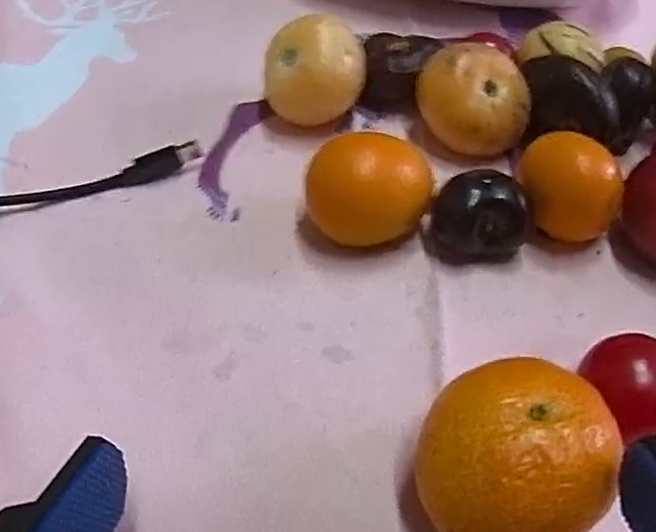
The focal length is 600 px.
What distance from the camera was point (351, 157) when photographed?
0.586 feet

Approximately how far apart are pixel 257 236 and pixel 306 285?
0.026 m

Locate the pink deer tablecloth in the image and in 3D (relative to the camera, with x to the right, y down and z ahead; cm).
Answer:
(86, 318), at (-7.4, 1.6, 17.3)

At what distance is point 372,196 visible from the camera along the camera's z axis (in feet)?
0.579

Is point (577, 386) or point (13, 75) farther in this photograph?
point (13, 75)

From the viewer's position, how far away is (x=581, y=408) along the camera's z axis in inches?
4.52

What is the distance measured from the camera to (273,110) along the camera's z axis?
24.2 cm

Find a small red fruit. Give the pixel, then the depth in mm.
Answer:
(632, 383), 135 mm

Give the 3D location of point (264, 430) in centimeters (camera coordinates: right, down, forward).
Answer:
(-1.7, 4.3, 15.1)

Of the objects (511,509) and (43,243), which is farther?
(43,243)

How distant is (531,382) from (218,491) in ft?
0.260

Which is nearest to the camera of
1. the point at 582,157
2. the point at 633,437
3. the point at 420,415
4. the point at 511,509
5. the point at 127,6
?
the point at 511,509

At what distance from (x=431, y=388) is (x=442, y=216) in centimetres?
5.4

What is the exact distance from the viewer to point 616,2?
0.334 meters

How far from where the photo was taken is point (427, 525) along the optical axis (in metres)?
0.135

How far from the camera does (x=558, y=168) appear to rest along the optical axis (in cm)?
18.0

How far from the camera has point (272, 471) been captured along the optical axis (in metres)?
0.144

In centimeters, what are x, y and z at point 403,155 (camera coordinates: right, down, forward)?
(2.3, -3.4, 18.2)

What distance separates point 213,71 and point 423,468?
0.206 m
